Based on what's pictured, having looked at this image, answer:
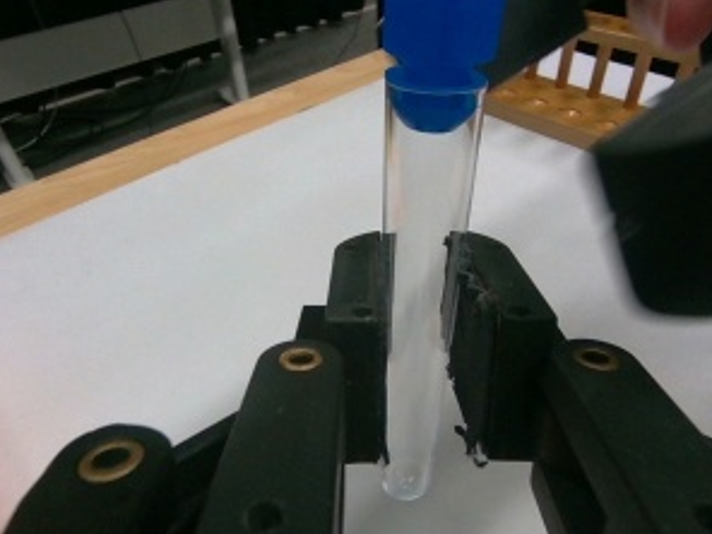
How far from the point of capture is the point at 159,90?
2.026 meters

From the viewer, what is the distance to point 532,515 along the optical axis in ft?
0.653

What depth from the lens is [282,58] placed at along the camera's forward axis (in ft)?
7.358

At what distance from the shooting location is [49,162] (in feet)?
5.474

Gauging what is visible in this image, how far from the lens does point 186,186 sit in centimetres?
38.2

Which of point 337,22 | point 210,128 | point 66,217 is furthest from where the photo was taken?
point 337,22

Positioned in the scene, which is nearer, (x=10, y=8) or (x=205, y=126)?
(x=205, y=126)

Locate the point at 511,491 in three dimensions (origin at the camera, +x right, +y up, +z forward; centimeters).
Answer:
(6.2, -8.9, 20.6)

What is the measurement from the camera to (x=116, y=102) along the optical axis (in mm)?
1968

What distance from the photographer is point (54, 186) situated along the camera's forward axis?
0.431 metres

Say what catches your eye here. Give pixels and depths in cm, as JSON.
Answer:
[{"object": "blue cap", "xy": [446, 34], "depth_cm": 5.5}]

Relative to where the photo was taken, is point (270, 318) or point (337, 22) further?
point (337, 22)

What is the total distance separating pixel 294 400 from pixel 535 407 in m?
0.039

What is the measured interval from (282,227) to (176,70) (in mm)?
2075

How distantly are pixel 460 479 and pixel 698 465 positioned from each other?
173mm

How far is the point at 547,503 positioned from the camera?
0.240 ft

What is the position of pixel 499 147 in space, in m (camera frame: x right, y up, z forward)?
(0.111, 0.092, 0.400)

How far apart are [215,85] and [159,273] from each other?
1.920 meters
